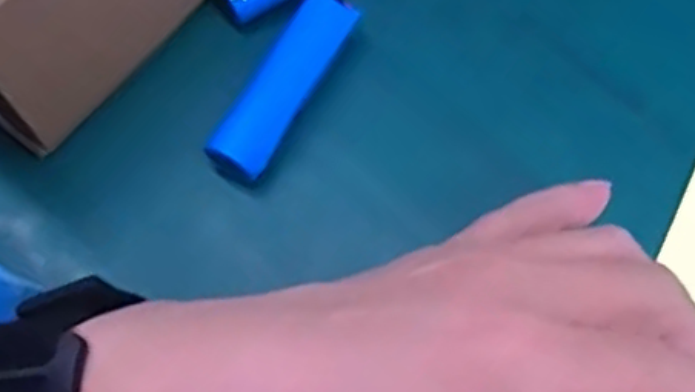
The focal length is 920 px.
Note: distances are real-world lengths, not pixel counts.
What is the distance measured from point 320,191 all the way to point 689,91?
134 mm

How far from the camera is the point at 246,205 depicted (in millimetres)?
314

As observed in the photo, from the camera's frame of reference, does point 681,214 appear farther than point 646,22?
No

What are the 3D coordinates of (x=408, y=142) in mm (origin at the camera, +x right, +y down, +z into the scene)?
(21, -18, 318)

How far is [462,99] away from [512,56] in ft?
0.084

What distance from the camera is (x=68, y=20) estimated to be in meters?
0.279

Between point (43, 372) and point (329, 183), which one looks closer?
point (43, 372)

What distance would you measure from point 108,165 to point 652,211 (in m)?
0.181

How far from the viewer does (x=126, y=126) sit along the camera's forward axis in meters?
0.320

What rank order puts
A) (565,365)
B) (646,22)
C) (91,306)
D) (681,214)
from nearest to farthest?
(565,365)
(91,306)
(681,214)
(646,22)

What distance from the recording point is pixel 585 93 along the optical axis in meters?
0.322

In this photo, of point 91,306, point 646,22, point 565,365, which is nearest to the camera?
point 565,365

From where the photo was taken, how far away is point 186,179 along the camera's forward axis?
31.5cm

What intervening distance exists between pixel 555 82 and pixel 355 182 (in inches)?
3.14

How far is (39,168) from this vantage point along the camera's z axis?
1.029 ft

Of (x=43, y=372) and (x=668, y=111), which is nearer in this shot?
(x=43, y=372)

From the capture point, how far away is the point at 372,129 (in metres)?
0.320

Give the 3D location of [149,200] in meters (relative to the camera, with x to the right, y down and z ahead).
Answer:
(-0.064, 0.002, 0.313)

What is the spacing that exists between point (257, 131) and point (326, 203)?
0.112 feet

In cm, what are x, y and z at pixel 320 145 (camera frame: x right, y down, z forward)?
(-0.9, -1.7, 32.1)

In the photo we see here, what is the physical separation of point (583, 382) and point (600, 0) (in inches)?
7.48

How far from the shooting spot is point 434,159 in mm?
315

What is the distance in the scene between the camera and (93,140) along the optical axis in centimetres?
31.8
